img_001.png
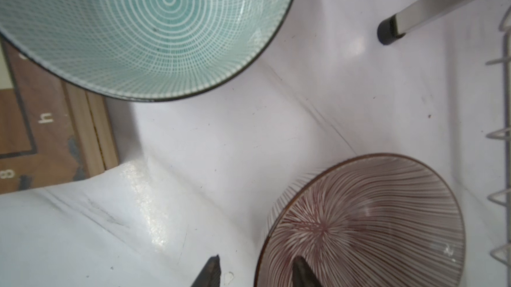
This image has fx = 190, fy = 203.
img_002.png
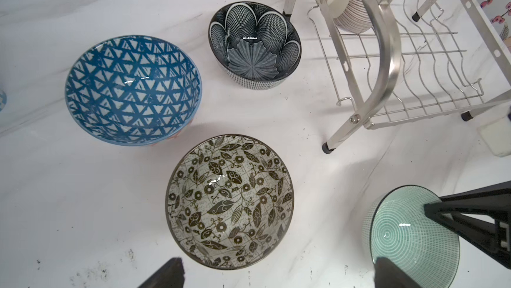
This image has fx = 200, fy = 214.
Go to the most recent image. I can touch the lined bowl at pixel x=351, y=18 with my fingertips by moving 9.7 cm right, 12.2 cm up and 23.9 cm forward.
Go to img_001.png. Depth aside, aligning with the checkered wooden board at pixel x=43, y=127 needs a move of 9.5 cm left and 5.8 cm up.
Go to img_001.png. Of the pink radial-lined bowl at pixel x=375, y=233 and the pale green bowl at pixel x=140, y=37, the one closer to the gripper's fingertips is the pink radial-lined bowl.
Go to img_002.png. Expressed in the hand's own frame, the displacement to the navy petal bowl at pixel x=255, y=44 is 3.2 cm left, 9.5 cm up and 26.7 cm forward.
